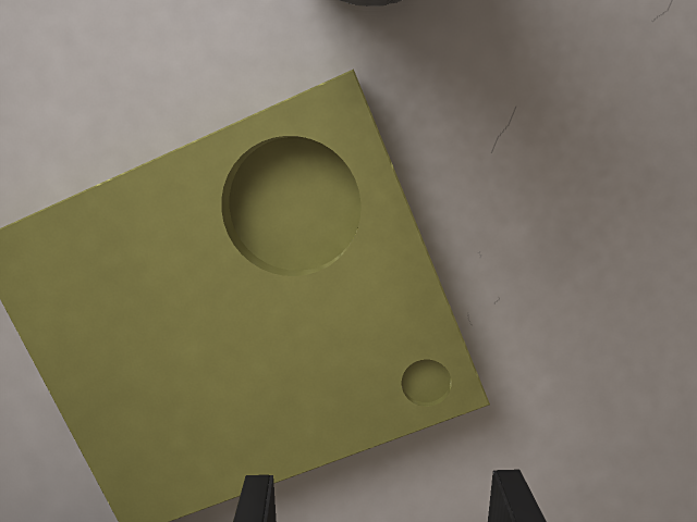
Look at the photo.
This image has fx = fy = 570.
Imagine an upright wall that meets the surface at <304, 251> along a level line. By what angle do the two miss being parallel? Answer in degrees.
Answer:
Approximately 90 deg
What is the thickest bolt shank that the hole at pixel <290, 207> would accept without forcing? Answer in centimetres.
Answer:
Approximately 4.2 centimeters
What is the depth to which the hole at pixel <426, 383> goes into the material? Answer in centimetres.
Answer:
Approximately 0.3 centimeters
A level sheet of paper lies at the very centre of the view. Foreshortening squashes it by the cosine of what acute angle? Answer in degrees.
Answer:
Approximately 11 deg
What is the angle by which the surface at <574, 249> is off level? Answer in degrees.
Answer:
Approximately 0 deg
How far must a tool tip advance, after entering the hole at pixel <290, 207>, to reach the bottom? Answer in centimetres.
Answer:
Approximately 0.9 centimeters
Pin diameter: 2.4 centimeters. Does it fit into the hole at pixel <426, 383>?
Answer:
No
